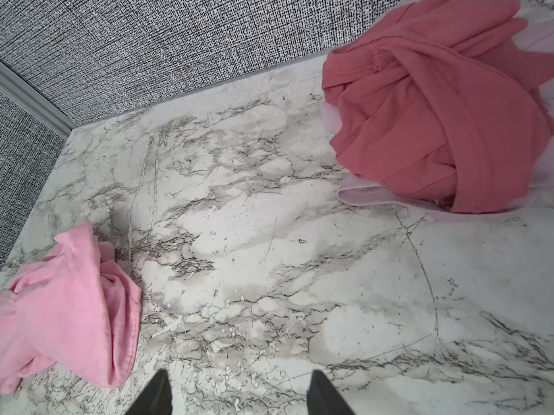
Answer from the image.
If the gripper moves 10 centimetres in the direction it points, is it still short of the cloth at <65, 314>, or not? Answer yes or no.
yes
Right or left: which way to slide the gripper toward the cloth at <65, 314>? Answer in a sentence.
With respect to the fingers, the cloth at <65, 314> is located on the left.
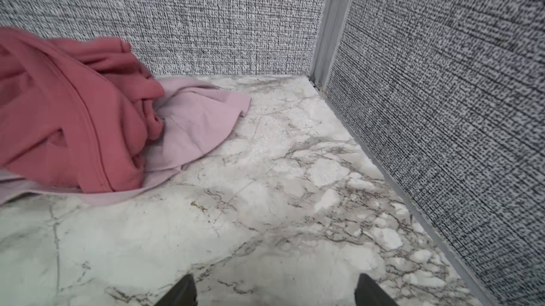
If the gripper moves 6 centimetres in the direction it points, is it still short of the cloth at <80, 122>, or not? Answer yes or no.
yes
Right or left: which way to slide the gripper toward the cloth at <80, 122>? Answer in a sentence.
With respect to the fingers, the cloth at <80, 122> is located on the left.
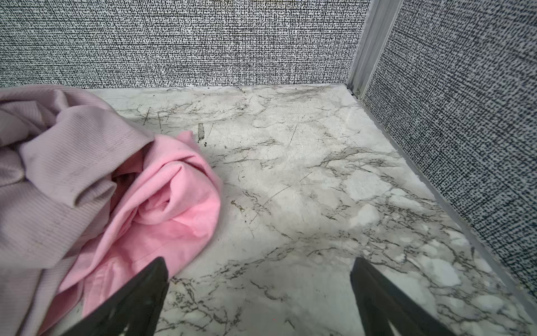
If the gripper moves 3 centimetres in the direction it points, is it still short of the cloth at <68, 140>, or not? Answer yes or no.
yes
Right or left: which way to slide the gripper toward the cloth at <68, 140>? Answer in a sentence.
With respect to the fingers, the cloth at <68, 140> is located on the left.
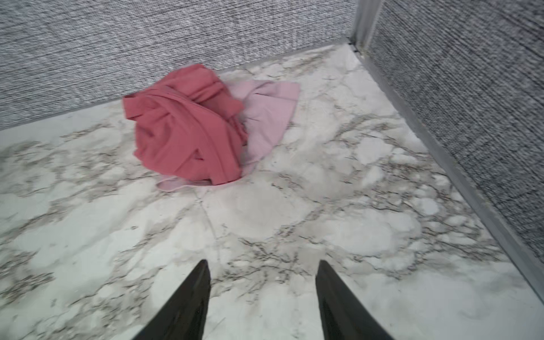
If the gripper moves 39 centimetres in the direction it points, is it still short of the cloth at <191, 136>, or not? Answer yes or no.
no
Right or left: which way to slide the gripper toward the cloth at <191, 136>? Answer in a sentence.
With respect to the fingers, the cloth at <191, 136> is located on the left.
